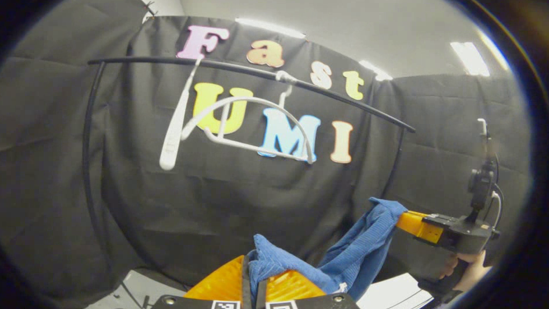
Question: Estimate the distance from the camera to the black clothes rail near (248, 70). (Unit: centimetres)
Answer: The black clothes rail near (248, 70) sits about 32.7 cm away.

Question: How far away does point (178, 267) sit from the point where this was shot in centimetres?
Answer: Roughly 84.5 cm from the viewpoint.

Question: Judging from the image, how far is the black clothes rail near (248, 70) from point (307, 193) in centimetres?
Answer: Around 92.4 cm, point to point.

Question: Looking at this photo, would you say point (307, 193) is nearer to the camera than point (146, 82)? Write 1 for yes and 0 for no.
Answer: 0

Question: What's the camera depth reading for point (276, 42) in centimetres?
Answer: Depth: 104.1 cm.

